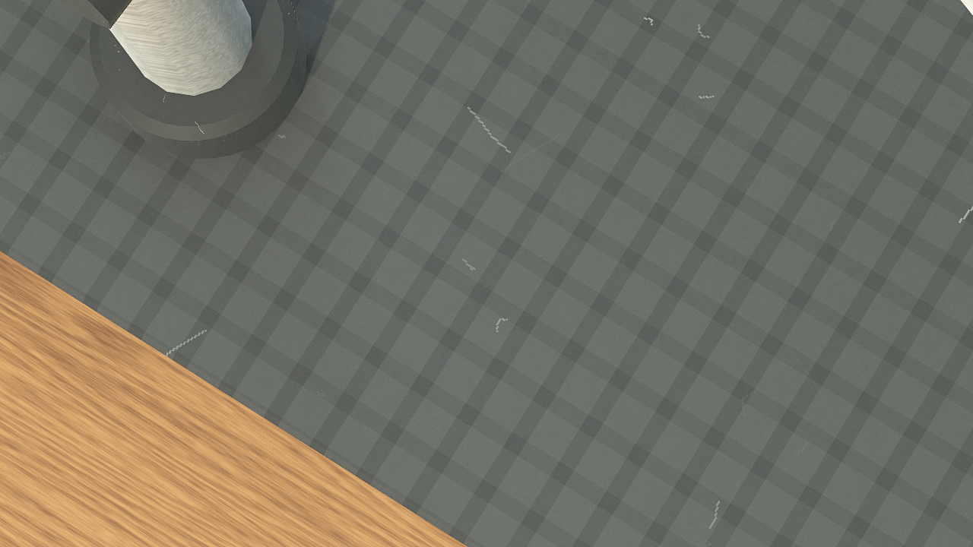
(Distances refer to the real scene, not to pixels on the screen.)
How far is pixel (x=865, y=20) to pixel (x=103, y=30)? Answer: Around 10.3in.
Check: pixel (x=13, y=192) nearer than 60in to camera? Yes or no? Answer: Yes.
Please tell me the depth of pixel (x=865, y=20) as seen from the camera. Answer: Maybe 27.2in.
